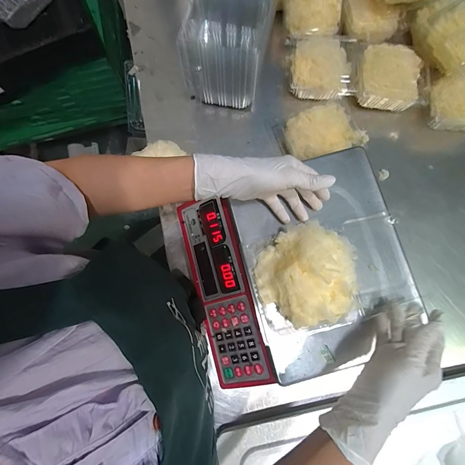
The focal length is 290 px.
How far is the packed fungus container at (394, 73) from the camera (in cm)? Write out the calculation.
Edge pixels: (390, 43), (390, 111)
Actual span ≈ 12.5 cm
Span in the image = 111 − 43 = 68 px
Depth = focal length × actual span ÷ span in the image = 290 × 12.5 ÷ 68 = 53.3 cm
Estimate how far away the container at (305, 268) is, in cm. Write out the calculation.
Edge pixels: (308, 221), (308, 329)
Actual span ≈ 13.5 cm
Span in the image = 329 − 221 = 108 px
Depth = focal length × actual span ÷ span in the image = 290 × 13.5 ÷ 108 = 36.2 cm
